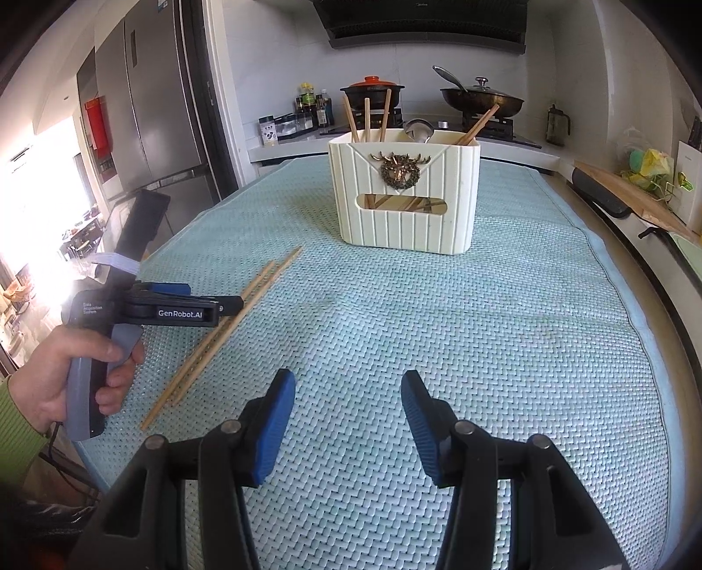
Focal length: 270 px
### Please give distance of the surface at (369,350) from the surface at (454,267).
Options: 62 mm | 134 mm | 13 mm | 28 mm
134 mm

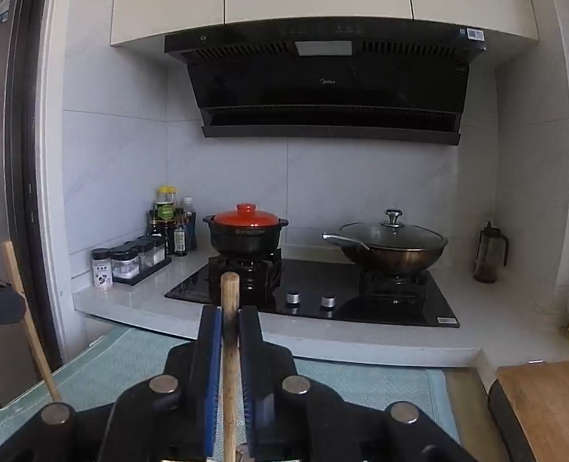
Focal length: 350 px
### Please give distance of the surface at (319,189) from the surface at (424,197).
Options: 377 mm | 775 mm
377 mm

